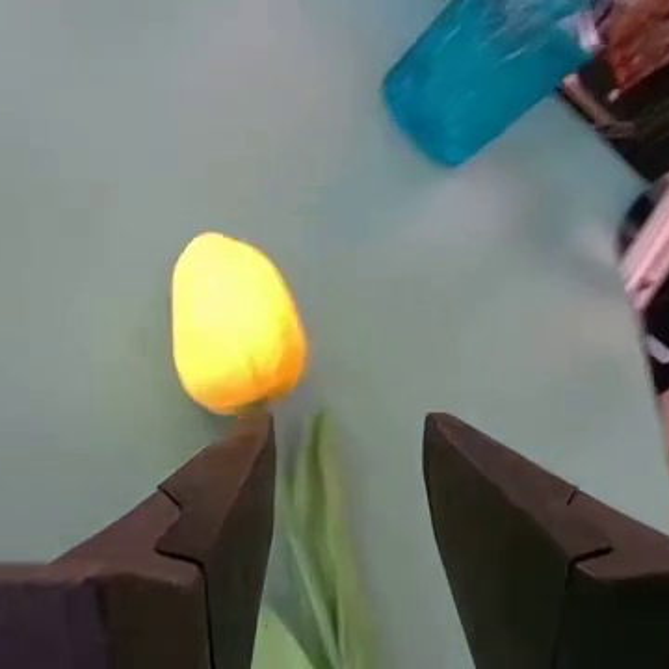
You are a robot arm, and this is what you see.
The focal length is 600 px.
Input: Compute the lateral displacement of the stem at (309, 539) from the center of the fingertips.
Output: 0.8 centimeters to the left to line up with the stem at (309, 539).
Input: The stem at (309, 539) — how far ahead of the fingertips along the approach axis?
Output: Still 3.6 centimeters.
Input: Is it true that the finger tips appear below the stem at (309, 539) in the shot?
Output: No.
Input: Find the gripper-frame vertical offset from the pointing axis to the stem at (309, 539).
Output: The up/down move of the end effector in its own frame that lines it up with the stem at (309, 539) is 5.0 centimeters down.
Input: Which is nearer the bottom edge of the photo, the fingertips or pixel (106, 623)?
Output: Pixel (106, 623) is nearer the bottom of the photo than the fingertips.
